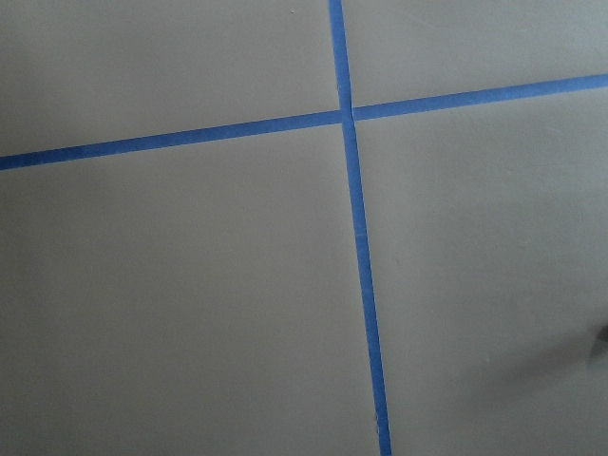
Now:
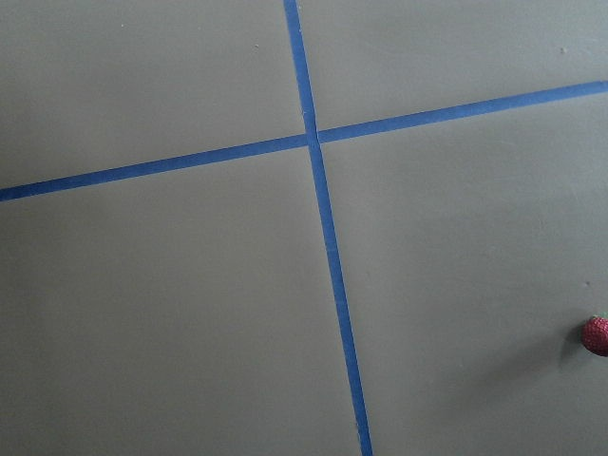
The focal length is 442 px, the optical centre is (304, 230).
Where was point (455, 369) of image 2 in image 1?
[481, 363]
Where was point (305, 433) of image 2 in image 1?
[322, 424]
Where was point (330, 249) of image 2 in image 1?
[359, 234]
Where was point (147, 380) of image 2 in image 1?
[160, 364]
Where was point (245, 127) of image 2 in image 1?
[275, 100]
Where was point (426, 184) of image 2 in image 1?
[464, 170]
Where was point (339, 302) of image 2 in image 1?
[365, 290]
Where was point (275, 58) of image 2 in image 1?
[312, 26]
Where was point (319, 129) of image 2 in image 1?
[355, 106]
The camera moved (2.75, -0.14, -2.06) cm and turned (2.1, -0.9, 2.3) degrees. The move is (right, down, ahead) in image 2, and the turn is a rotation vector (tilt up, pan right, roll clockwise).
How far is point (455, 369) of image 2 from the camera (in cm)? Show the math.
In image 1: (481, 363)
Lens distortion: small
Without the rotation = (481, 363) rotated by (-2.1, 0.9, -2.3) degrees = (497, 374)
Disparity in x = 497 − 455 = 42 px
Pixels from centre = 497 − 304 = 193 px
Depth = (focal length × move right − pixels from centre × move ahead) ÷ disparity = (442 × 2.75 − 193 × (-2.06)) ÷ 42 = (1215.5 − (-397.58)) ÷ 42 = 1613.08 ÷ 42 = 38.4 cm
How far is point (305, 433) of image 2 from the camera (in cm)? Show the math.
In image 1: (322, 424)
Lens distortion: small
Without the rotation = (322, 424) rotated by (-2.1, 0.9, -2.3) degrees = (338, 443)
Disparity in x = 338 − 305 = 33 px
Pixels from centre = 338 − 304 = 34 px
Depth = (focal length × move right − pixels from centre × move ahead) ÷ disparity = (442 × 2.75 − 34 × (-2.06)) ÷ 33 = (1215.5 − (-70.04)) ÷ 33 = 1285.54 ÷ 33 = 39.0 cm
